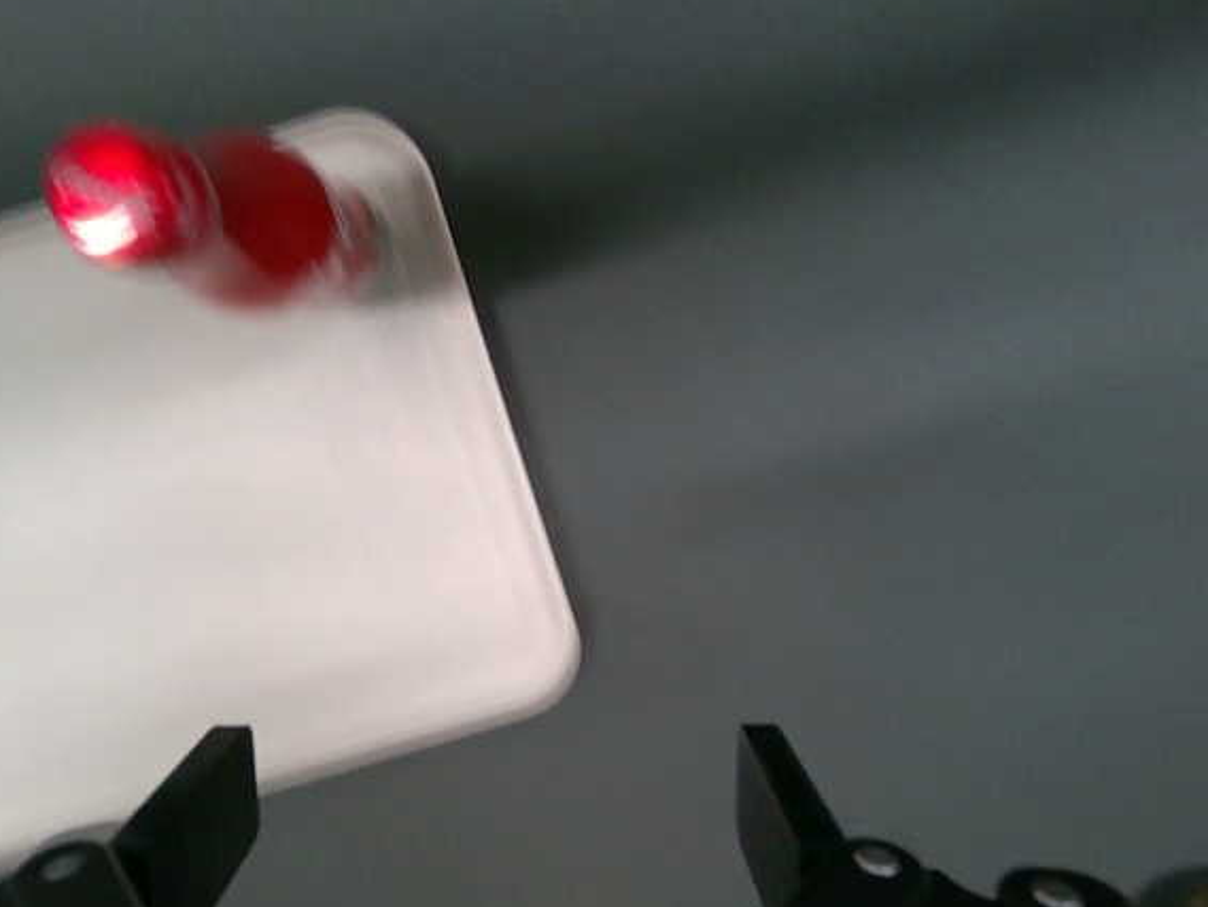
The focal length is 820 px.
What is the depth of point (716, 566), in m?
0.373
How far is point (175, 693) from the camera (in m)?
0.375
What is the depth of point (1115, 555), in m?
0.378
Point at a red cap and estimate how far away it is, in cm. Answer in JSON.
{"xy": [130, 194], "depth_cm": 17.0}
